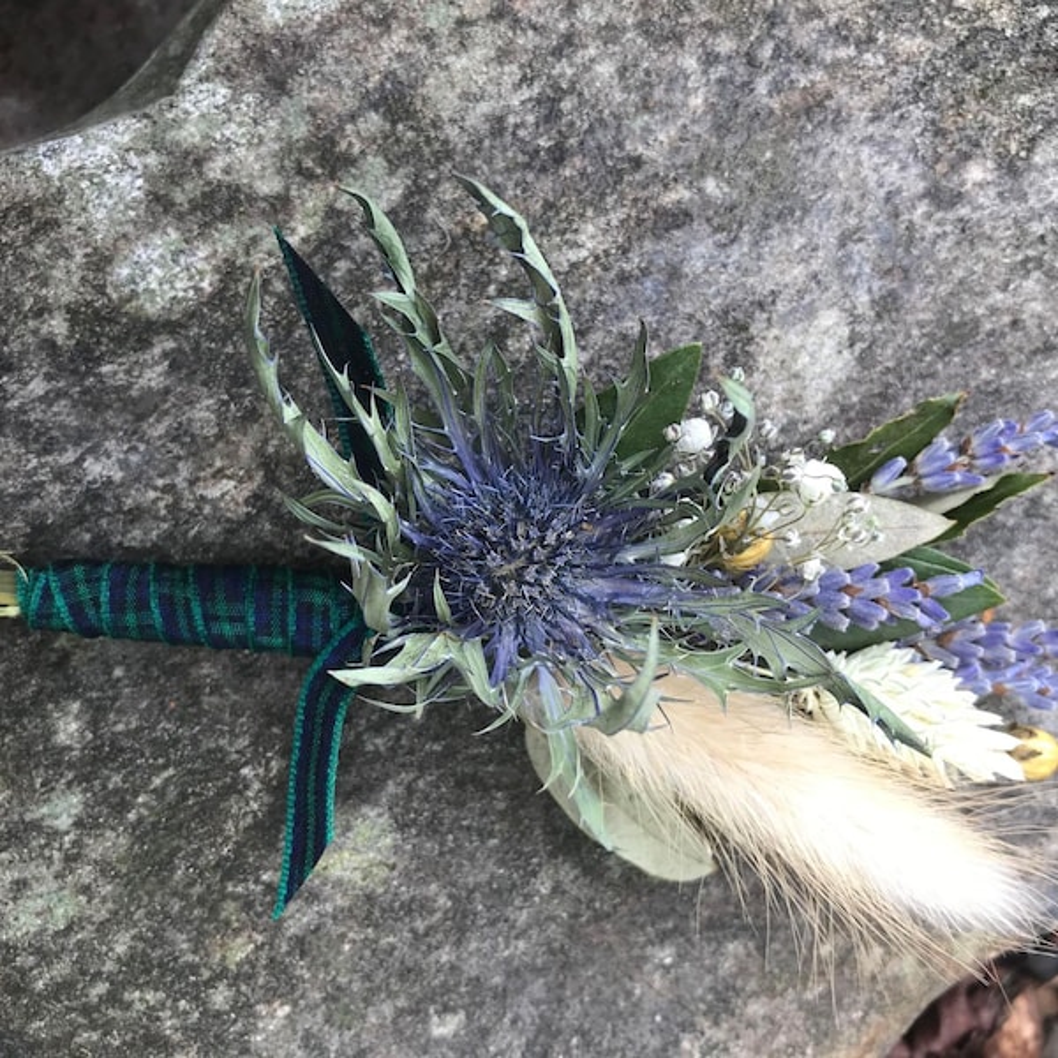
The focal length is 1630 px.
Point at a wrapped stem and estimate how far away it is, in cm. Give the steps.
Pixel: (184, 605)
Opposite edges: (0, 591), (357, 612)
Apparent size = √((357 − 0)² + (612 − 591)²) = 358 px
Real size ≈ 4.1 cm
Depth = focal length × real size / apparent size = 1630 × 4.1 / 358 = 18.7 cm
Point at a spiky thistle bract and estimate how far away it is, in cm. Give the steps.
Pixel: (536, 524)
Opposite edges: (256, 286), (896, 730)
Apparent size = √((896 − 256)² + (730 − 286)²) = 779 px
Real size ≈ 8.3 cm
Depth = focal length × real size / apparent size = 1630 × 8.3 / 779 = 17.4 cm
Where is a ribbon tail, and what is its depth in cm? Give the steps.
Pixel: (314, 764)
Opposite edges: (279, 916), (357, 616)
Apparent size = √((357 − 279)² + (916 − 616)²) = 310 px
Real size ≈ 3.6 cm
Depth = focal length × real size / apparent size = 1630 × 3.6 / 310 = 18.9 cm
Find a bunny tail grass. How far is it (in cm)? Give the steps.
Pixel: (817, 824)
Opposite edges: (577, 729), (1043, 923)
Apparent size = √((1043 − 577)² + (923 − 729)²) = 505 px
Real size ≈ 6.2 cm
Depth = focal length × real size / apparent size = 1630 × 6.2 / 505 = 20.0 cm
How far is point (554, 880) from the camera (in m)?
0.211
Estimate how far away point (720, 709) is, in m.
0.198
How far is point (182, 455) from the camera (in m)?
0.194
